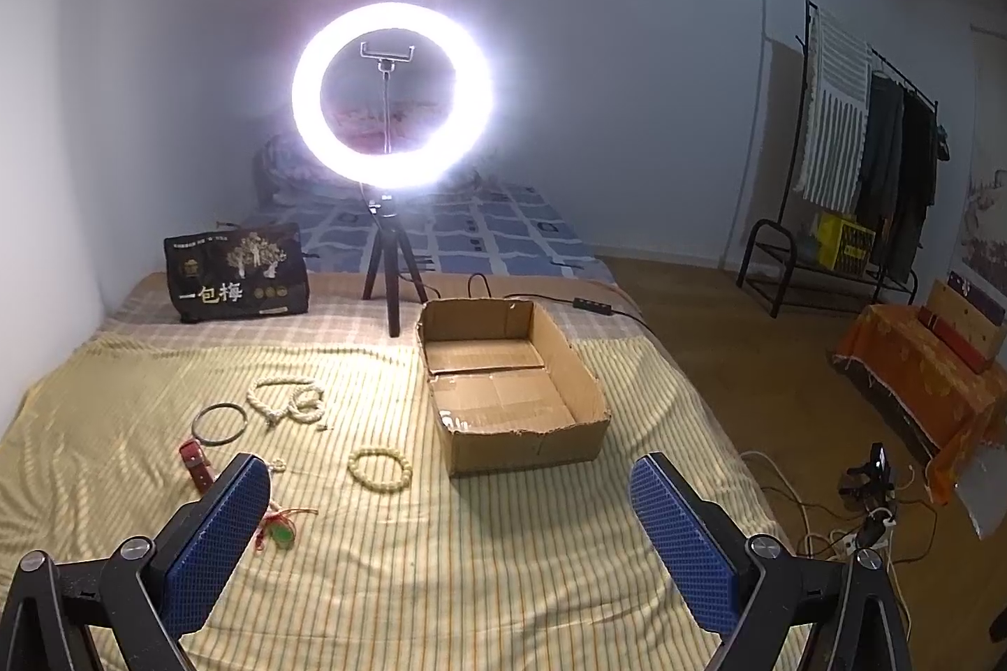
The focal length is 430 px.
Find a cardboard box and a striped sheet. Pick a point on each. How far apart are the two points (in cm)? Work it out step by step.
Cardboard box: at (515, 395), depth ≈ 51.1 cm
Striped sheet: at (503, 622), depth ≈ 27.4 cm
Gap in the image plane ≈ 15.1 cm
Depth gap = 51.1 - 27.4 = 23.7 cm
Distance = √(gap in the image plane² + depth gap²) = √(15.1² + 23.7²) = 28.1 cm
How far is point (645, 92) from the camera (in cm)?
156.9
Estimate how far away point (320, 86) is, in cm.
49.4
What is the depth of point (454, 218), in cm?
123.6
